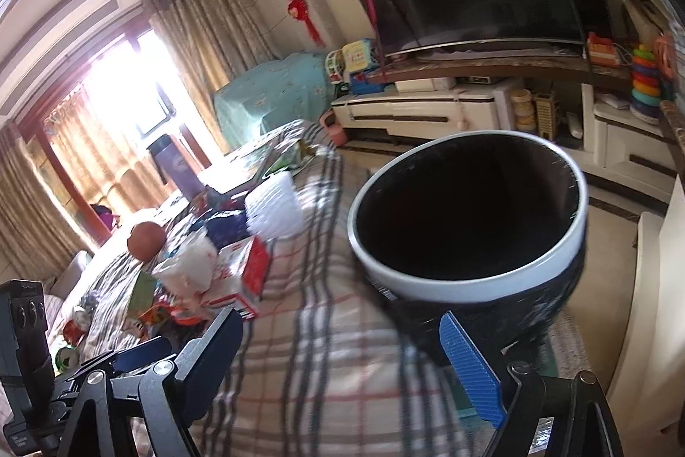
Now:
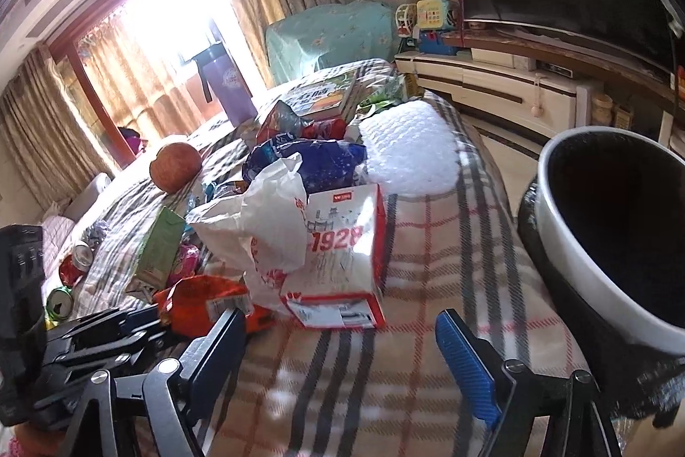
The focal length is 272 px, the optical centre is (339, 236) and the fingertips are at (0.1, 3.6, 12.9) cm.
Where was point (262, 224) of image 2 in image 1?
[187, 268]
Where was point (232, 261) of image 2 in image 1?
[178, 292]
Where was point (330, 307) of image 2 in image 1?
[227, 307]
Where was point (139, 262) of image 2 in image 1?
[127, 312]
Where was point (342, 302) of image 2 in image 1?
[229, 303]
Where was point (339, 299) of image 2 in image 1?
[225, 300]
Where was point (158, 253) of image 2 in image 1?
[140, 302]
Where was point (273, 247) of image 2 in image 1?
[195, 280]
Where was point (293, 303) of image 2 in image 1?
[208, 308]
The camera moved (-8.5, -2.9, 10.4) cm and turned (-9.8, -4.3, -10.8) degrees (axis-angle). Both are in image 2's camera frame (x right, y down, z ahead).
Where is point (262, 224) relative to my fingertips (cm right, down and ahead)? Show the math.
Match in image 1: (187, 268)
Lens distortion: too large to triangulate
Depth ≈ 12.5 cm
Right of the camera = (x - centre x) · depth / focal length = (262 - 339) · 12.5 / 272 = -3.5 cm
Down from the camera = (y - centre y) · depth / focal length = (224 - 236) · 12.5 / 272 = -0.6 cm
Offset = (right, down, depth) - fingertips = (-3.5, -0.6, 12.5) - (0.1, 3.6, 12.9) = (-3.6, -4.2, -0.4) cm
Would closing now pinch that exact spot? no
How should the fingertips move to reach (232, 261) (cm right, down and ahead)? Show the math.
Match in image 1: (178, 292)
Lens distortion: too large to triangulate
Depth ≈ 14.3 cm
Right of the camera ≈ -5.9 cm
Down from the camera ≈ 1.4 cm
Offset = (right, down, depth) - fingertips = (-5.9, 1.4, 14.3) - (0.1, 3.6, 12.9) = (-6.0, -2.2, 1.4) cm
Would closing now pinch that exact spot? no
